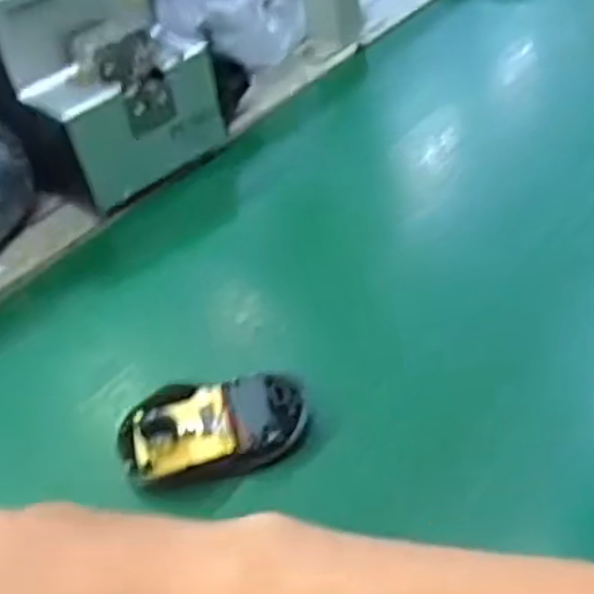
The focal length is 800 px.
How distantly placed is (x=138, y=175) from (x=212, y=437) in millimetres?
256

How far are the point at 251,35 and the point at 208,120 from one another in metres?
0.193

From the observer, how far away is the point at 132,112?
1.869ft

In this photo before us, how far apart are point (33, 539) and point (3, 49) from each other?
39.2 cm

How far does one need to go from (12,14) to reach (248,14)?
0.272 meters

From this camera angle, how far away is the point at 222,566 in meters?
0.251

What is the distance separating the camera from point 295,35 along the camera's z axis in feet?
2.570

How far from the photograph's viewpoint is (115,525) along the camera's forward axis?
26.8cm

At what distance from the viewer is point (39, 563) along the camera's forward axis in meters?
0.256

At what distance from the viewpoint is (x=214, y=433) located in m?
0.402

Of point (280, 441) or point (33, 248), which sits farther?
point (33, 248)

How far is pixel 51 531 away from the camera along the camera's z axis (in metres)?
0.266

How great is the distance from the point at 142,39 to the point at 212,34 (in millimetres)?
207

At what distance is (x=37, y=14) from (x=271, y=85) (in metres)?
0.214

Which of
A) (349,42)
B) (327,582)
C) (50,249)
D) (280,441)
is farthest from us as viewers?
(349,42)

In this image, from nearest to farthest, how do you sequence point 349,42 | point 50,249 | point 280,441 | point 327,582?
point 327,582, point 280,441, point 50,249, point 349,42

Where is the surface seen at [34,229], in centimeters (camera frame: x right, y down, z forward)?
(-18.8, -4.7, 59.1)

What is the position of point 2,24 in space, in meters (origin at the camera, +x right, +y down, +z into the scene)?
(-0.191, -0.176, 0.544)

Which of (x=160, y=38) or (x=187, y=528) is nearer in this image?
(x=187, y=528)

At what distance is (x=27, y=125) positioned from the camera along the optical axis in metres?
0.646

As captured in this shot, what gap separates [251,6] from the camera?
2.512ft

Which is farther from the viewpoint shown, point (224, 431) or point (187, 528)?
point (224, 431)

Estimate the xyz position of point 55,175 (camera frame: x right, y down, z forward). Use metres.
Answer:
(-0.190, -0.095, 0.653)
